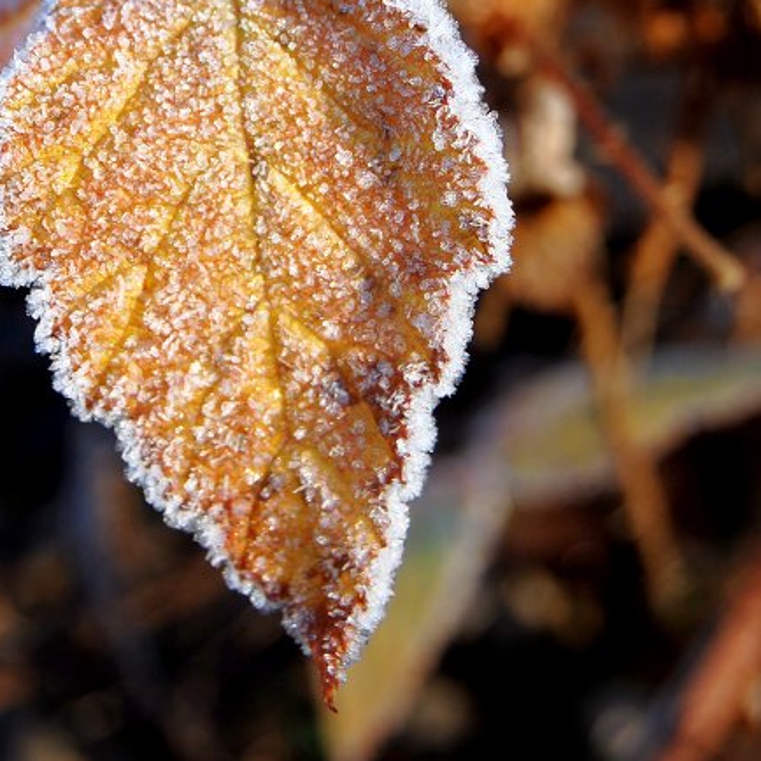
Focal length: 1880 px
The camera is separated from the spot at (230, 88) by ten centimetres.
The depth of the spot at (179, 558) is twenty centimetres.
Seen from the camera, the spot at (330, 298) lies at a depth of ten centimetres.
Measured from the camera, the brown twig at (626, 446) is seventeen centimetres away.
